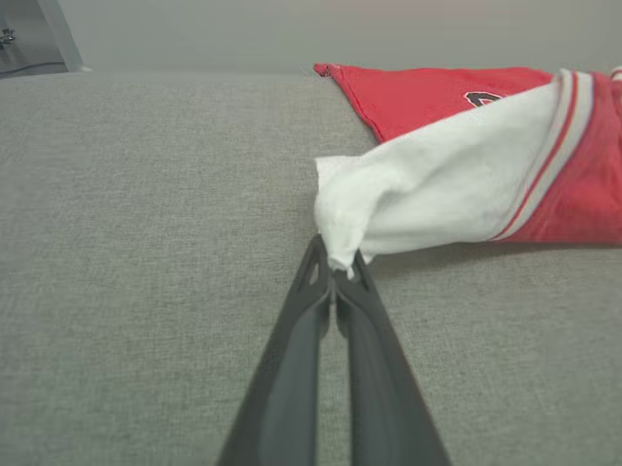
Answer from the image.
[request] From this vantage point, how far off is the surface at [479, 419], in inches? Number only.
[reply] 5.2
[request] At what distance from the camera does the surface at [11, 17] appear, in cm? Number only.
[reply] 118.0
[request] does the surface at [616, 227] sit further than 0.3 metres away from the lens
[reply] No
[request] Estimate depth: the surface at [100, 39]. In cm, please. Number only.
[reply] 47.7
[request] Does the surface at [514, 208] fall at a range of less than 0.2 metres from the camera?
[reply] Yes
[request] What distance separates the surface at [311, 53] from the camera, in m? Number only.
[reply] 0.511
